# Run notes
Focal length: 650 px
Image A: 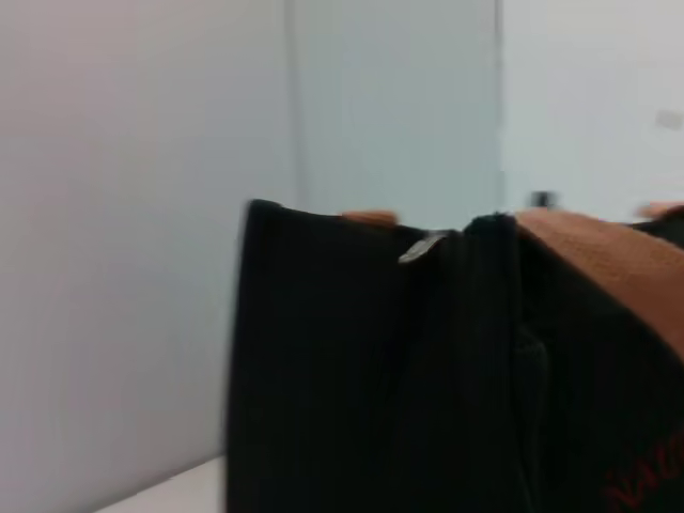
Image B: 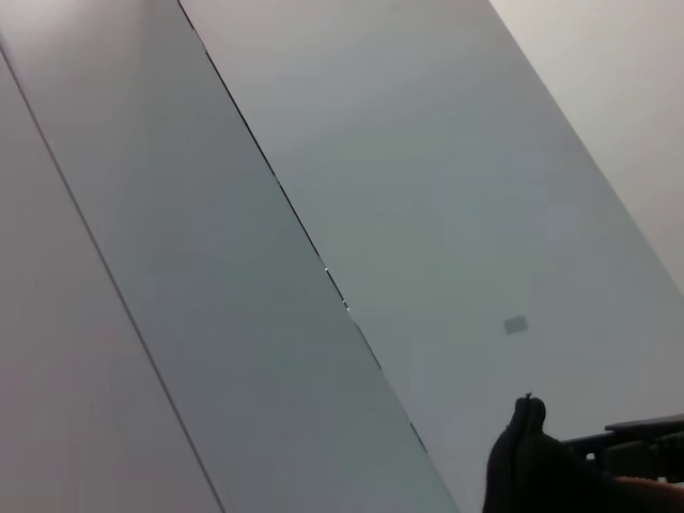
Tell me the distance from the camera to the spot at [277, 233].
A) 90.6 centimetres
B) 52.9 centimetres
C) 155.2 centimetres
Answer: A) 90.6 centimetres
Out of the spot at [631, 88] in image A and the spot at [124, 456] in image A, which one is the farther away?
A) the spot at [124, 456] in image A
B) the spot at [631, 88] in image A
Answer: B) the spot at [631, 88] in image A
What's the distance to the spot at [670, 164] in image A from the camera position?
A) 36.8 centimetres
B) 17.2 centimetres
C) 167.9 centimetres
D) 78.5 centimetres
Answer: D) 78.5 centimetres
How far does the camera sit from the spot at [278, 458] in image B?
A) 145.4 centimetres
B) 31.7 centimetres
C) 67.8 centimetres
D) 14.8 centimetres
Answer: C) 67.8 centimetres
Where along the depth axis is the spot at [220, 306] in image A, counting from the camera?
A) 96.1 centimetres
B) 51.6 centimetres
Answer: B) 51.6 centimetres
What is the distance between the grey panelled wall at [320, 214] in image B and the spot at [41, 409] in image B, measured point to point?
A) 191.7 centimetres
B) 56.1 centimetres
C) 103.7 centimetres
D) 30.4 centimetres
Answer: B) 56.1 centimetres
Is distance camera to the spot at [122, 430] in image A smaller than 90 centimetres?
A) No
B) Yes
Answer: B) Yes
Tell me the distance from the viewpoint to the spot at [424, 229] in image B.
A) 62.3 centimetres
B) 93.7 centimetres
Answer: B) 93.7 centimetres
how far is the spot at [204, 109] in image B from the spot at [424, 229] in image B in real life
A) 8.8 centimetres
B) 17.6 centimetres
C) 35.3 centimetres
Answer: C) 35.3 centimetres
